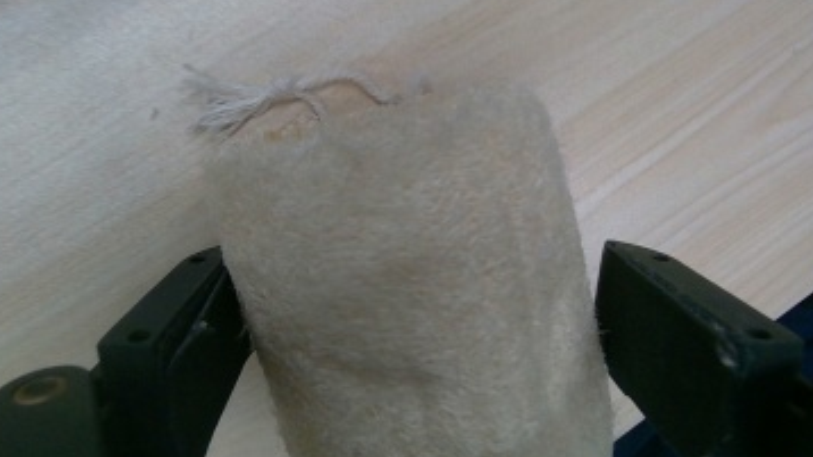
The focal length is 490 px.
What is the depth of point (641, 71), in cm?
13.6
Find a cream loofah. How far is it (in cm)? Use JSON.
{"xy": [396, 217], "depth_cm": 6.5}
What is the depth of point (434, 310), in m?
0.067
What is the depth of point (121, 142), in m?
0.105
